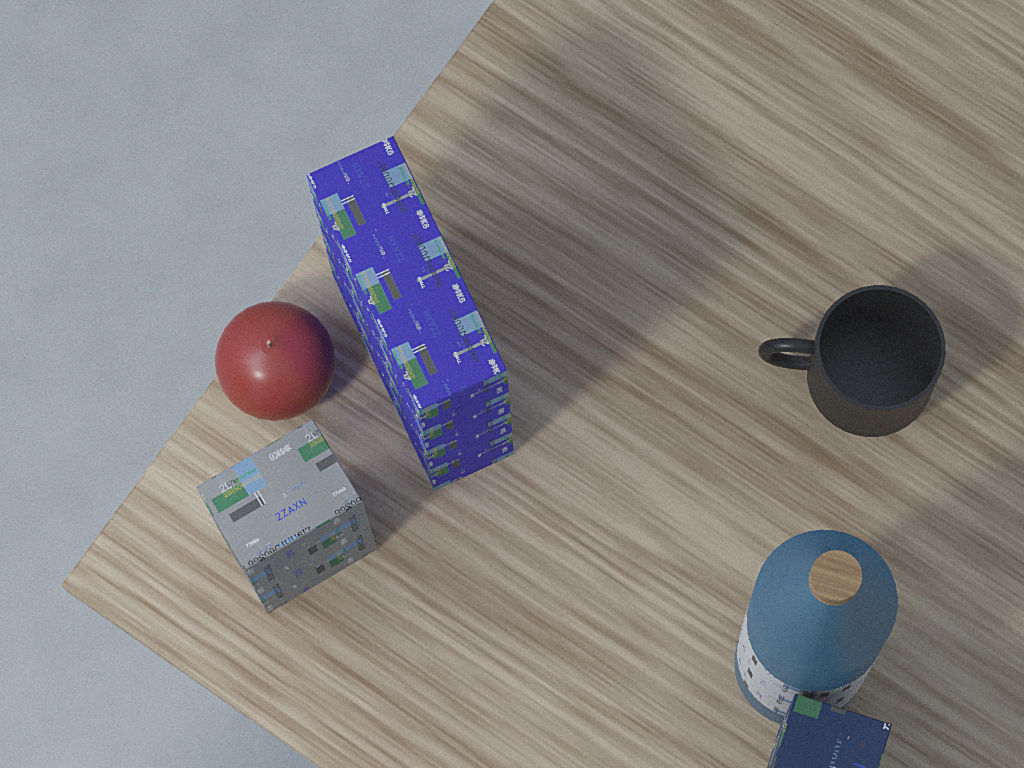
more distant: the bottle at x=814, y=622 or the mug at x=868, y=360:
mug
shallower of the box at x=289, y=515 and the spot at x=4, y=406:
box at x=289, y=515
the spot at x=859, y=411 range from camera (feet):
6.8
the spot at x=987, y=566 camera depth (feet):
6.9
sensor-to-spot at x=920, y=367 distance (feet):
7.0
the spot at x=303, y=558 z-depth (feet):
6.6
